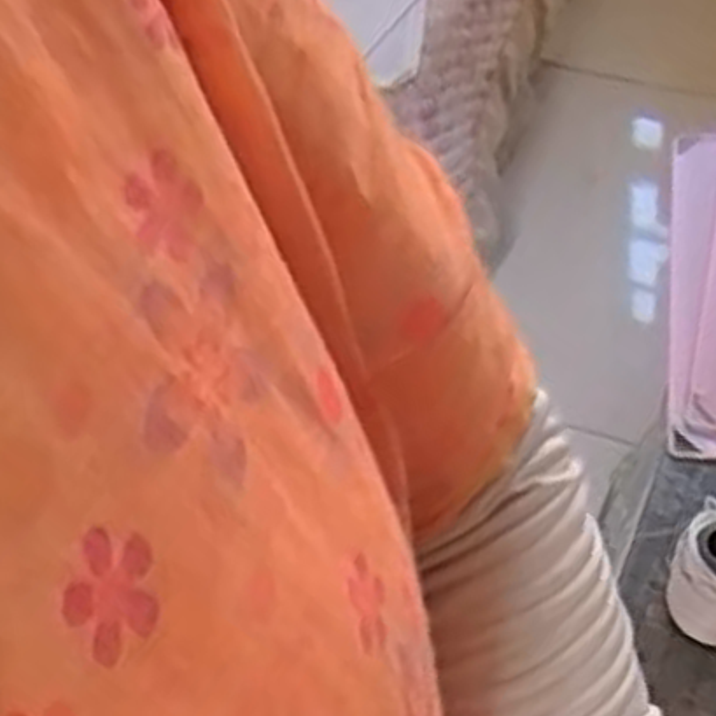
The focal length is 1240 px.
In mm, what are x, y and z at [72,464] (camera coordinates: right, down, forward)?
(-42, 16, 191)

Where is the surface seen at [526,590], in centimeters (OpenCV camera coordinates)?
(4.5, 6.2, 32.7)

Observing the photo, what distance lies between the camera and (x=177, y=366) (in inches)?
8.02

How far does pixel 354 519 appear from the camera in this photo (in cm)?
23.0

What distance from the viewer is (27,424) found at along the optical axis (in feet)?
0.615

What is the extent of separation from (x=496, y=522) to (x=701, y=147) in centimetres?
91.4

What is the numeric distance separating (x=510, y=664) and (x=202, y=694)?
0.147m

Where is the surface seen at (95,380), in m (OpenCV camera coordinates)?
(-0.039, 0.004, 0.193)

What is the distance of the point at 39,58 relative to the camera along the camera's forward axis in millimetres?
195

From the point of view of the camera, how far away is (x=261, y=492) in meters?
0.212

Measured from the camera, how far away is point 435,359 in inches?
11.09

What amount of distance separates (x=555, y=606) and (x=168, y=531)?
6.21 inches

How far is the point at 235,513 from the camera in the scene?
20.7cm

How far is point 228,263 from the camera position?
0.717 feet

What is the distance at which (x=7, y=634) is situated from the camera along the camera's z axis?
184mm

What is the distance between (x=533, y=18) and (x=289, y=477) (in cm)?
162.7

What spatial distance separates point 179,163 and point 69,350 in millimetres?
40

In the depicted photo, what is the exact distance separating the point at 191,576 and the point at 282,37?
0.110 metres
